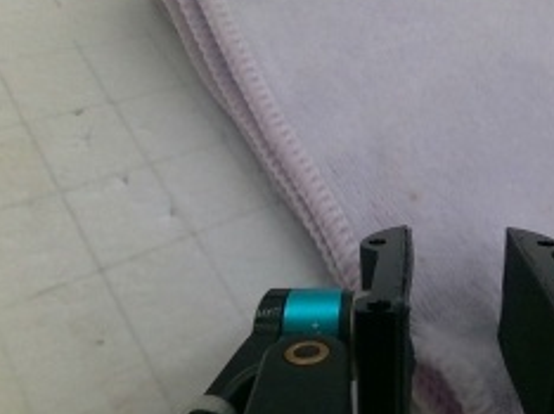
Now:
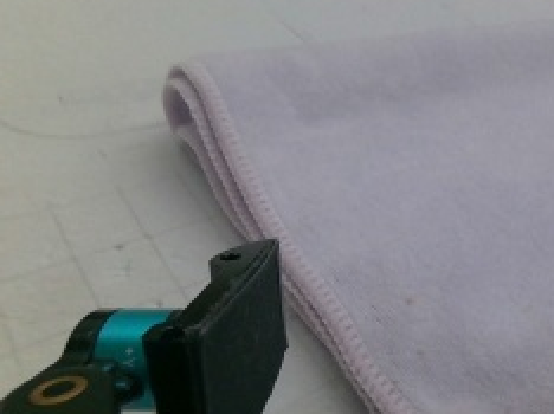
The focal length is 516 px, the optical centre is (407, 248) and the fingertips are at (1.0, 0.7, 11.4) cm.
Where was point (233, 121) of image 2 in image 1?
out of view
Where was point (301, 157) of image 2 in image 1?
[295, 20]
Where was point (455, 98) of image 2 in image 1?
out of view
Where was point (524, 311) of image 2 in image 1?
[543, 212]
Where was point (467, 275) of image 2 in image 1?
[481, 167]
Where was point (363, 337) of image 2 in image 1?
[359, 241]
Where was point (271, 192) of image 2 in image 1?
[259, 59]
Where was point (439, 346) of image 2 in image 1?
[443, 252]
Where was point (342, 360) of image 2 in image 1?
[332, 263]
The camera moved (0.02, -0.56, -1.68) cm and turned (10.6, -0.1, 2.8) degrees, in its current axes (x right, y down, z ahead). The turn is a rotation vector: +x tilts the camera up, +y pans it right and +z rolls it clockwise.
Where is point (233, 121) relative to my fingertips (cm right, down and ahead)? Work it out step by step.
Same point in image 1: out of view, so can't triangulate
Estimated depth ~ 16.7 cm
Right of the camera = (x - centre x) * depth / focal length = (233 - 407) * 16.7 / 516 = -5.6 cm
Down from the camera = (y - centre y) * depth / focal length = (121 - 248) * 16.7 / 516 = -4.1 cm
Offset = (right, down, depth) - fingertips = (-5.6, -4.1, 16.7) - (1.0, 0.7, 11.4) = (-6.6, -4.8, 5.3) cm
Would the fingertips close on that exact spot? no
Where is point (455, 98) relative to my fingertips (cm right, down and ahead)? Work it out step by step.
Same point in image 1: out of view, so can't triangulate
Estimated depth ~ 23.2 cm
Right of the camera = (x - centre x) * depth / focal length = (455 - 407) * 23.2 / 516 = 2.2 cm
Down from the camera = (y - centre y) * depth / focal length = (98 - 248) * 23.2 / 516 = -6.7 cm
Offset = (right, down, depth) - fingertips = (2.2, -6.7, 23.2) - (1.0, 0.7, 11.4) = (1.2, -7.4, 11.8) cm
Would the fingertips close on that exact spot? no
